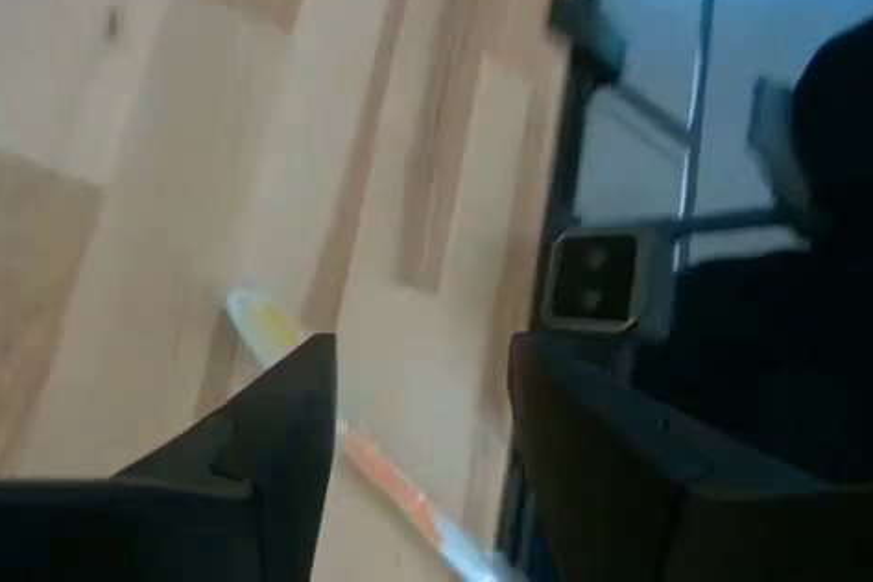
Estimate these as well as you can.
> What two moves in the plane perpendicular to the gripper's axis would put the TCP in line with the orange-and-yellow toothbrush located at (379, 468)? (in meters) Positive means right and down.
-0.010, 0.097
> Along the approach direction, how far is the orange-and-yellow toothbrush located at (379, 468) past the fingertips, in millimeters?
87
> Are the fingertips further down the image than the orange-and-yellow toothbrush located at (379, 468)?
no
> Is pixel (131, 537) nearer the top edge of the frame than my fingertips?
no
